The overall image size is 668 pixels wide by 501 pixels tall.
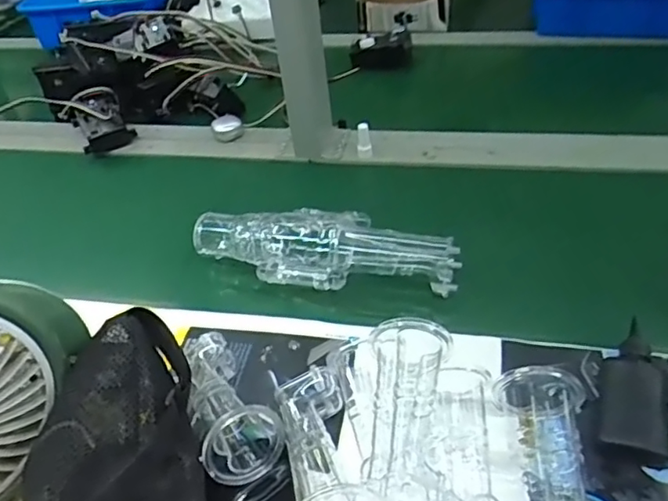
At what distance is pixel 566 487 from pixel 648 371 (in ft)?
0.468

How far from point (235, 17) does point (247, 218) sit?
64.1 cm

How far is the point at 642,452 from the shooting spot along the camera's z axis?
1.517ft

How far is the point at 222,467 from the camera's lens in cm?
47.5

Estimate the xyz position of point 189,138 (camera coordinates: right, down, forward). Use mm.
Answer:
(-226, -177, 941)

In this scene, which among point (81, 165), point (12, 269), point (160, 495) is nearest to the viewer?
point (160, 495)

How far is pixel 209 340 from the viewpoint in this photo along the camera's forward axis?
562mm

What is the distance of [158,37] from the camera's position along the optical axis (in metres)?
0.991

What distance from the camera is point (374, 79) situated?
44.41 inches

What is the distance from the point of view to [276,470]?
0.544 meters

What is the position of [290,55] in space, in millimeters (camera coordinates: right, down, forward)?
(-56, -252, 772)

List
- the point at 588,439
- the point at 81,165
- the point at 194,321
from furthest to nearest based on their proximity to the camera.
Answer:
the point at 81,165
the point at 194,321
the point at 588,439

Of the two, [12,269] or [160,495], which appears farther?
[12,269]

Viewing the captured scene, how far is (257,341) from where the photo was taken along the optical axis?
0.620 metres

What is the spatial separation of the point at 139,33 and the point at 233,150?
0.951 ft

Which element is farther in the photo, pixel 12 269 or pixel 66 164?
pixel 12 269

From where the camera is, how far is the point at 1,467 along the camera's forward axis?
486mm

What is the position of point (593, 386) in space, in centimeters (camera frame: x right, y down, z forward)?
(23.1, 12.1, 53.2)

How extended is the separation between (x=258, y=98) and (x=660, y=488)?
959mm

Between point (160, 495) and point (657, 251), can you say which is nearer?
point (160, 495)

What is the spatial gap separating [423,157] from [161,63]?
455mm

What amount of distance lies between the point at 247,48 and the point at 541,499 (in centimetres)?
94.5

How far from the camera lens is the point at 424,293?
0.655m
